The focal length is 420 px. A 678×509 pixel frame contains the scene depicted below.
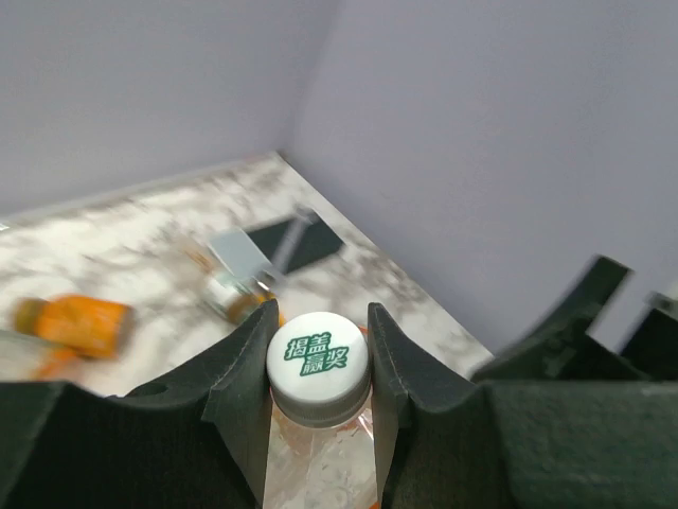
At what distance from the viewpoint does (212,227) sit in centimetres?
69.5

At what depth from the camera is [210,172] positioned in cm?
78.4

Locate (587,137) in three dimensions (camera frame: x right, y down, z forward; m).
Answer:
(0.352, -0.176, 0.591)

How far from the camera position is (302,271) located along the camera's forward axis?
71.1 cm

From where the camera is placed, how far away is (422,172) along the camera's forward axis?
0.768 metres

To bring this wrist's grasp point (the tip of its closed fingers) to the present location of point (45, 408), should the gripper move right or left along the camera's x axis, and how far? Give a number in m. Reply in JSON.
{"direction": "left", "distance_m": 0.019}

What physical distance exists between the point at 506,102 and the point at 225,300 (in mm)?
516

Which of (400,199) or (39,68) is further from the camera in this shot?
(400,199)

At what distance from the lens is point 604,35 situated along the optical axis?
53.9 centimetres

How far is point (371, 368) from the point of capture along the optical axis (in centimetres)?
11.6

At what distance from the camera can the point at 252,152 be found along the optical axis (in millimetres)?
867

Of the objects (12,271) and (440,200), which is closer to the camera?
(12,271)

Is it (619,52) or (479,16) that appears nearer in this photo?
(619,52)

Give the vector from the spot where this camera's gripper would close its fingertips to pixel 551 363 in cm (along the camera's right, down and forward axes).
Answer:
(13.9, 4.7, 11.2)

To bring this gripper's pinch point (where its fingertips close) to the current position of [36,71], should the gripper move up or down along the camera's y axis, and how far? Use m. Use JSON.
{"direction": "up", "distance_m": 0.232}

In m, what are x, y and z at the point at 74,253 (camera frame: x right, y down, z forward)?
(-0.365, -0.008, 0.560)

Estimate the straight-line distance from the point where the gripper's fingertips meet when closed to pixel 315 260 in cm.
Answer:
56.0

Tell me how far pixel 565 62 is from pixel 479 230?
11.30 inches

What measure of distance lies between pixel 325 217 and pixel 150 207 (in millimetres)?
322

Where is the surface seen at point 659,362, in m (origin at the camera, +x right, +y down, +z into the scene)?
(0.186, 0.060, 0.241)

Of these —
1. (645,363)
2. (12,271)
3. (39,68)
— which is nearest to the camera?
(645,363)

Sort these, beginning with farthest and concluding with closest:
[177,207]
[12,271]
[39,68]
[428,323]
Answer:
[428,323] → [177,207] → [12,271] → [39,68]

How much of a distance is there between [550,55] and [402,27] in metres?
0.247

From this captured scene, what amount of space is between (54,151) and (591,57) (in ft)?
2.406

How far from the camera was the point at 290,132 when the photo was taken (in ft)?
2.996

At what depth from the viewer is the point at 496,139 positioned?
0.668 metres

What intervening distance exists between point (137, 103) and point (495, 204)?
58.0 centimetres
